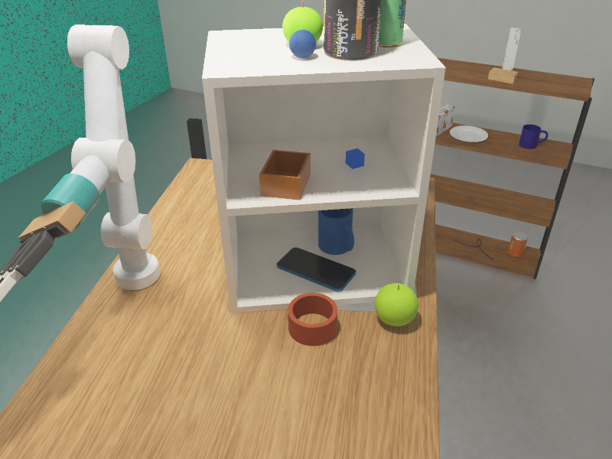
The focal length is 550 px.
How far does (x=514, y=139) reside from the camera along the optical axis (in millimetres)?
2423

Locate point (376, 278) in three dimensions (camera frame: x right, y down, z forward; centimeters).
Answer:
(14.8, 10.1, 114.6)

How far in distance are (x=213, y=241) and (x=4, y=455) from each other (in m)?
0.60

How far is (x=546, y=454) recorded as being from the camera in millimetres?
1841

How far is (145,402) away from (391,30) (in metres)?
0.74

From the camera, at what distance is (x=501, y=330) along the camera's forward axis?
2.31m

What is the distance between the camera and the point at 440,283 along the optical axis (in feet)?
8.36

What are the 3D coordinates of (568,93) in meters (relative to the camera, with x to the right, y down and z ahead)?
(1.001, -0.517, 2.091)

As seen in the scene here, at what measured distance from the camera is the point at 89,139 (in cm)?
89.1

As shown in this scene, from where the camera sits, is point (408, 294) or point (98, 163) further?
point (408, 294)

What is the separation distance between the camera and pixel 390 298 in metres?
1.01

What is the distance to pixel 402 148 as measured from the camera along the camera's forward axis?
1.06 metres

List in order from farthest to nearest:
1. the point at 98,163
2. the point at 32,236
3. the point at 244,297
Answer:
the point at 244,297 > the point at 98,163 > the point at 32,236

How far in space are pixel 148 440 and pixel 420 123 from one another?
26.74 inches

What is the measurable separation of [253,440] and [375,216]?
0.61m

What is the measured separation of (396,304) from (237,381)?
0.32 metres

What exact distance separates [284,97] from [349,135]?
163 millimetres

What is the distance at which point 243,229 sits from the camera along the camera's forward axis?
4.158ft

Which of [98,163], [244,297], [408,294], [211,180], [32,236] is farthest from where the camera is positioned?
[211,180]

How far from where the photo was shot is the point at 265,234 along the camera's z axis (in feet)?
4.18

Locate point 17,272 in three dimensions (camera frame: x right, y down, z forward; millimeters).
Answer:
(-381, 57, 724)

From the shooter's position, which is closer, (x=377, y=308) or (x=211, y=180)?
(x=377, y=308)
